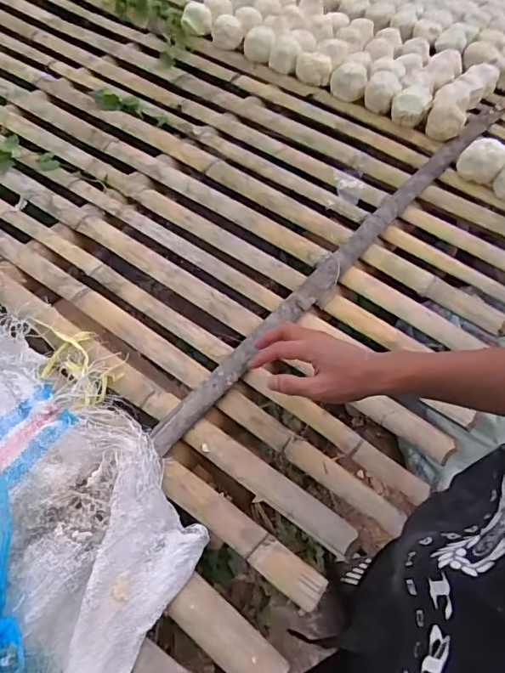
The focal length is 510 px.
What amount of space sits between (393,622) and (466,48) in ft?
3.770

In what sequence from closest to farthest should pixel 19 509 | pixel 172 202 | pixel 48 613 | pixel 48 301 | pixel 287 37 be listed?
pixel 48 613
pixel 19 509
pixel 48 301
pixel 172 202
pixel 287 37

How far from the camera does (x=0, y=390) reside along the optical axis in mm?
644

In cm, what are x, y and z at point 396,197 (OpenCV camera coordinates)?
(24.6, -23.7, 87.2)

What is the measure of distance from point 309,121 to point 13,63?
0.634m

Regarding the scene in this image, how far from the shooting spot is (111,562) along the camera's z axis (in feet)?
1.742

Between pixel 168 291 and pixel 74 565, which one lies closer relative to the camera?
pixel 74 565

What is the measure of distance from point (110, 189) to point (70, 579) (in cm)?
60.7

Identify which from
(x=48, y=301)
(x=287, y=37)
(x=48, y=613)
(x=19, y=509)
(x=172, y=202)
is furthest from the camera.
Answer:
(x=287, y=37)

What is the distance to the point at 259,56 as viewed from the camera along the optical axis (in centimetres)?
106.5

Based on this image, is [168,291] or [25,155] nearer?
[168,291]

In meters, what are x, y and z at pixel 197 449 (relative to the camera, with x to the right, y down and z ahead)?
(-0.068, 0.139, 0.630)

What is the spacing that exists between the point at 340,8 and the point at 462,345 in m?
0.874

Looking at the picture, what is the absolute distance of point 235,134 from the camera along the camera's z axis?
0.974 meters

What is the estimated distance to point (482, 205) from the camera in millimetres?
892

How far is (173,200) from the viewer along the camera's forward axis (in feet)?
2.837

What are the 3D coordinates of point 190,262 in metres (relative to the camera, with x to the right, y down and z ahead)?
(-0.095, -0.113, 0.784)

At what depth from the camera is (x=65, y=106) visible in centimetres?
99.4

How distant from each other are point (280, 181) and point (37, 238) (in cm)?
41.8

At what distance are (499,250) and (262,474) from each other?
540mm

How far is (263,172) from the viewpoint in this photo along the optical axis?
91.2 cm

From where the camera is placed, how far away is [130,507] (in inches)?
22.22

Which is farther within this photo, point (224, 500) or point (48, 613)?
point (224, 500)
